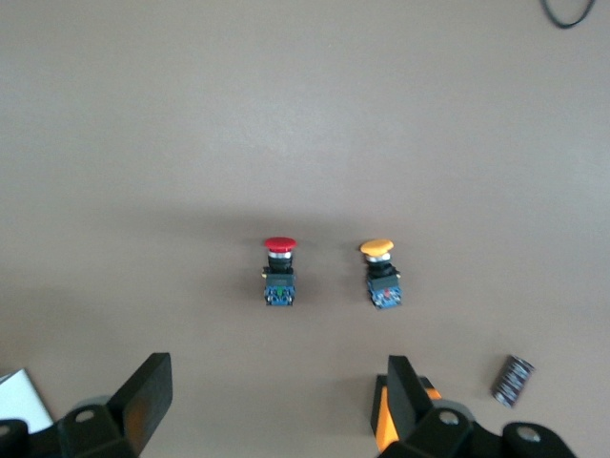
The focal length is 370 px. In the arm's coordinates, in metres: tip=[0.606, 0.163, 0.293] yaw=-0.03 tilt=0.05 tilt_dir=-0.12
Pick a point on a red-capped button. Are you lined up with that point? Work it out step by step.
Red-capped button: at (279, 271)
Spot straight below the gripper: (283, 253)
Gap right in the image: about -0.005 m
Gap up in the image: about -0.021 m
Image right, in the arm's axes = (cos(yaw), sin(yaw)) = (cos(-0.03), sin(-0.03)) = (1.000, -0.030)
Image up, in the arm's axes = (-sin(yaw), cos(yaw)) = (0.030, 1.000)
Move = gap right * image right + gap up * image up = -0.005 * (1.000, -0.030) + (-0.021) * (0.030, 1.000) = (-0.006, -0.021) m
Target = tip + move = (0.606, 0.163) + (-0.006, -0.021) = (0.600, 0.142) m
Distance to move = sqrt((-0.006)^2 + (-0.021)^2) = 0.022 m
Lined up (within 0.02 m)? 0.022 >= 0.02, so no
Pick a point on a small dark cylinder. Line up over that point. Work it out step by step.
Small dark cylinder: at (513, 380)
Spot straight below the gripper: (283, 253)
Gap right in the image: about 0.299 m
Gap up in the image: about -0.180 m
Image right, in the arm's axes = (cos(yaw), sin(yaw)) = (cos(-0.03), sin(-0.03)) = (1.000, -0.030)
Image up, in the arm's axes = (-sin(yaw), cos(yaw)) = (0.030, 1.000)
Move = gap right * image right + gap up * image up = 0.299 * (1.000, -0.030) + (-0.180) * (0.030, 1.000) = (0.294, -0.189) m
Target = tip + move = (0.606, 0.163) + (0.294, -0.189) = (0.900, -0.026) m
Distance to move = sqrt(0.294^2 + (-0.189)^2) = 0.350 m
Lined up already (within 0.02 m)? 0.350 >= 0.02, so no
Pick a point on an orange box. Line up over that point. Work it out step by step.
Orange box: at (381, 426)
Spot straight below the gripper: (283, 253)
Gap right in the image: about 0.116 m
Gap up in the image: about -0.219 m
Image right, in the arm's axes = (cos(yaw), sin(yaw)) = (cos(-0.03), sin(-0.03)) = (1.000, -0.030)
Image up, in the arm's axes = (-sin(yaw), cos(yaw)) = (0.030, 1.000)
Move = gap right * image right + gap up * image up = 0.116 * (1.000, -0.030) + (-0.219) * (0.030, 1.000) = (0.109, -0.222) m
Target = tip + move = (0.606, 0.163) + (0.109, -0.222) = (0.715, -0.059) m
Distance to move = sqrt(0.109^2 + (-0.222)^2) = 0.247 m
Lined up already (within 0.02 m)? 0.247 >= 0.02, so no
